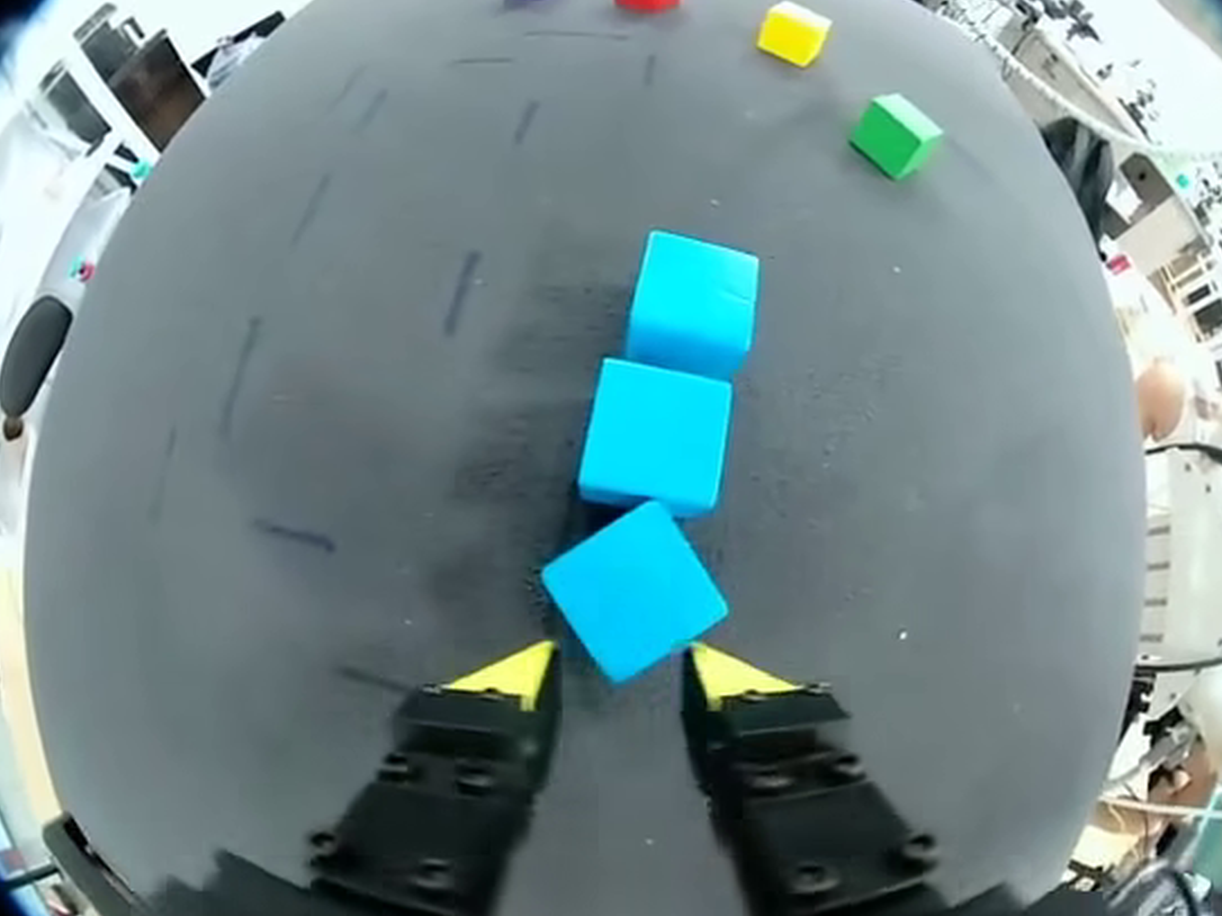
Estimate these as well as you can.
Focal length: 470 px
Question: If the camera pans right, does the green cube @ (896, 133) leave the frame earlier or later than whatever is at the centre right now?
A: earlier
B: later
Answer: B

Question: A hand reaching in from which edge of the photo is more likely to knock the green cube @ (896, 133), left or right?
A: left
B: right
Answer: B

